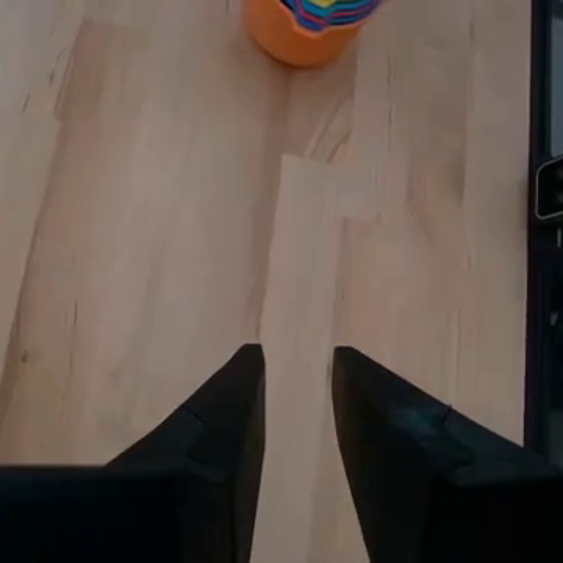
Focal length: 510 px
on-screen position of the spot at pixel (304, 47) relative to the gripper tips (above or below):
above
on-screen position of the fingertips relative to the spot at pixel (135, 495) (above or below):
above
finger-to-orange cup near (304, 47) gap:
0.271 m
